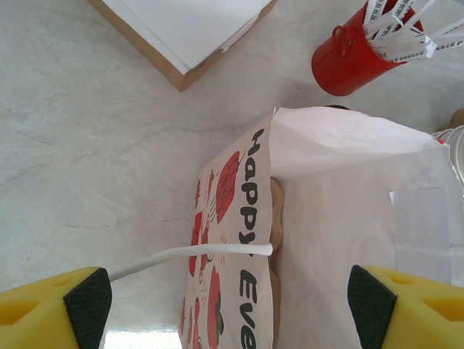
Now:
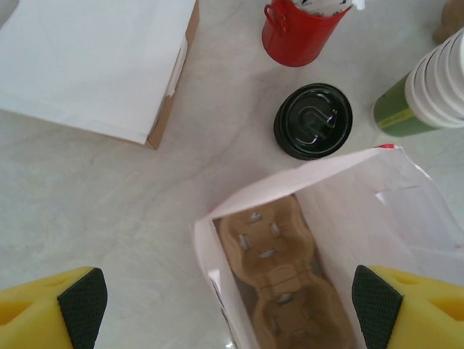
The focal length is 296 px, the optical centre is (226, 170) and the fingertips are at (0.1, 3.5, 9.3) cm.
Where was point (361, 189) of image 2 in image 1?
[372, 188]
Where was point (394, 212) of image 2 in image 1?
[398, 212]
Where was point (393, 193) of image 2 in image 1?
[407, 193]
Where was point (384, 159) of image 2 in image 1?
[420, 157]
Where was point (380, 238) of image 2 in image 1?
[367, 237]
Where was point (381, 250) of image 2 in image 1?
[362, 249]
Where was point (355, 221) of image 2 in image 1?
[346, 219]
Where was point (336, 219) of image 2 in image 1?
[324, 216]
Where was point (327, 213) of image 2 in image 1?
[316, 210]
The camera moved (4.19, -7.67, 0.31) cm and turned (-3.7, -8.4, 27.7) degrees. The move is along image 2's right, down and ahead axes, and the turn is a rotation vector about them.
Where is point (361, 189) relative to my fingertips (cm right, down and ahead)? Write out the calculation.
Match in image 1: (372, 188)
Lens distortion: small
Without the rotation = (372, 188) rotated by (3.7, 8.4, -27.7) degrees = (416, 83)
Shift in y = 83 - 189 = -106 px
Pixels from centre = 83 - 170 = -87 px
Depth = (focal length * move down - pixels from centre * move ahead) / shift = (296 * (-7.67) - (-87) * 0.31) / (-106) = (-2270.32 - (-26.97)) / (-106) = -2243.35 / (-106) = 21.2 cm
Right of the camera = (x - centre x) * depth / focal length = (361 - 226) * 21.2 / 296 = 9.7 cm
Down from the camera = (y - centre y) * depth / focal length = (189 - 170) * 21.2 / 296 = 1.4 cm
From the fingertips = (right, down, depth) - fingertips = (9.7, 1.4, 21.2) - (0.1, 3.5, 9.3) = (9.6, -2.1, 11.9) cm
Between the fingers? no
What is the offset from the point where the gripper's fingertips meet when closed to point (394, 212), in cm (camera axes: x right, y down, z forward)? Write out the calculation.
Match in image 1: (398, 212)
Lens distortion: small
Without the rotation = (398, 212) rotated by (3.7, 8.4, -27.7) degrees = (456, 92)
Shift in y = 92 - 212 = -120 px
Pixels from centre = 92 - 170 = -78 px
Depth = (focal length * move down - pixels from centre * move ahead) / shift = (296 * (-7.67) - (-78) * 0.31) / (-120) = (-2270.32 - (-24.18)) / (-120) = -2246.14 / (-120) = 18.7 cm
Right of the camera = (x - centre x) * depth / focal length = (394 - 226) * 18.7 / 296 = 10.6 cm
Down from the camera = (y - centre y) * depth / focal length = (212 - 170) * 18.7 / 296 = 2.7 cm
From the fingertips = (right, down, depth) - fingertips = (10.6, 2.7, 18.7) - (0.1, 3.5, 9.3) = (10.5, -0.8, 9.4) cm
Between the fingers? no
